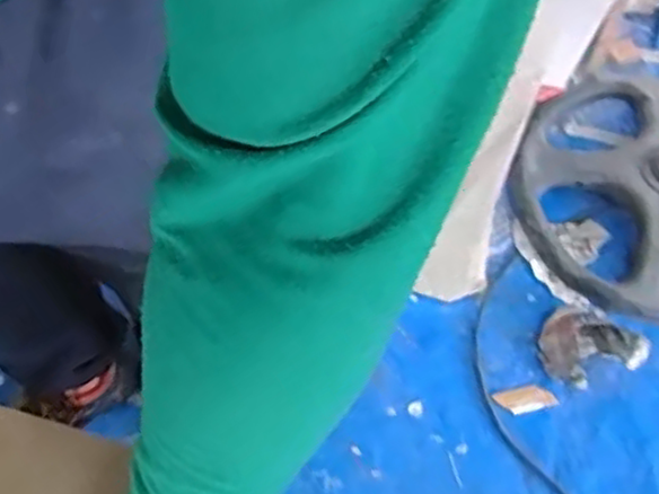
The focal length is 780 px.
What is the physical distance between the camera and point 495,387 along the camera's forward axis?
1264 millimetres

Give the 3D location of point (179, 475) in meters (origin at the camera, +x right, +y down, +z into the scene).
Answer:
(-0.060, 0.092, 0.312)

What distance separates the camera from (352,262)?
8.76 inches

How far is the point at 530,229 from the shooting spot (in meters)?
1.368

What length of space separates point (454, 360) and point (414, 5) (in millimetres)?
1149

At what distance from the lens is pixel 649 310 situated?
1.310 meters

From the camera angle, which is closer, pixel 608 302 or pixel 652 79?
pixel 608 302

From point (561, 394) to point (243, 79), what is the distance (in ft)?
3.819

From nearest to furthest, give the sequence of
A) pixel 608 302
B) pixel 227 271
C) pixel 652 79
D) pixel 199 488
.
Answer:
pixel 227 271 < pixel 199 488 < pixel 608 302 < pixel 652 79

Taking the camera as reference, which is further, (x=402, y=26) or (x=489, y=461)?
(x=489, y=461)

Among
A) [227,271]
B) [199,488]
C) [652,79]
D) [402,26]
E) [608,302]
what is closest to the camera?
[402,26]

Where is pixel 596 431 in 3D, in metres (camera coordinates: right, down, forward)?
(0.422, 0.292, 1.254)

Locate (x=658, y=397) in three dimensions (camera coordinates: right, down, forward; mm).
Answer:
(534, 245, 1293)

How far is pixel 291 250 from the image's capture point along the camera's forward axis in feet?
0.747

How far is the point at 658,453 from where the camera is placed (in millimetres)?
1249

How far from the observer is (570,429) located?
1.245m

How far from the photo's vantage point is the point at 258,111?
0.195 meters

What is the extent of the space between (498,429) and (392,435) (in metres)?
0.169

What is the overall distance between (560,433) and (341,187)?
1.131 metres

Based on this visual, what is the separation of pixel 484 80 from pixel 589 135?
1.392 meters

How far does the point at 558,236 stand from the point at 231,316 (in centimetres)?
120.7

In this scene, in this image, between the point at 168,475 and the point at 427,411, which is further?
the point at 427,411

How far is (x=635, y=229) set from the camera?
1.385 m
